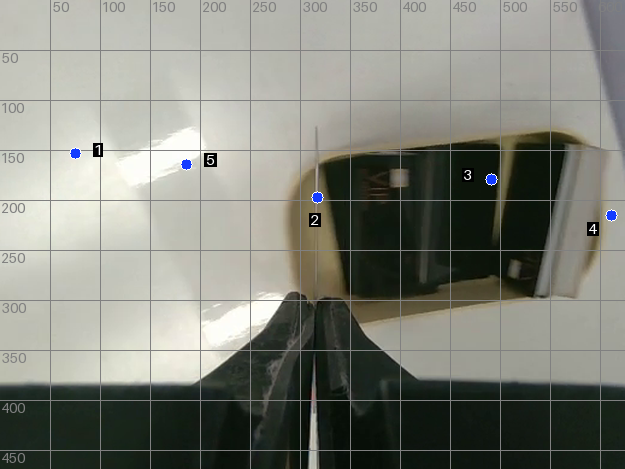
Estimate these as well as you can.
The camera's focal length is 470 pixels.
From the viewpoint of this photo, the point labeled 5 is 291 millimeters away.
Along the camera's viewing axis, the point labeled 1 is 284 millimeters out.
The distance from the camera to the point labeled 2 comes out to 297 millimeters.
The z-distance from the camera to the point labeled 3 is 300 millimeters.
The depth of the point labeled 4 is 325 millimeters.
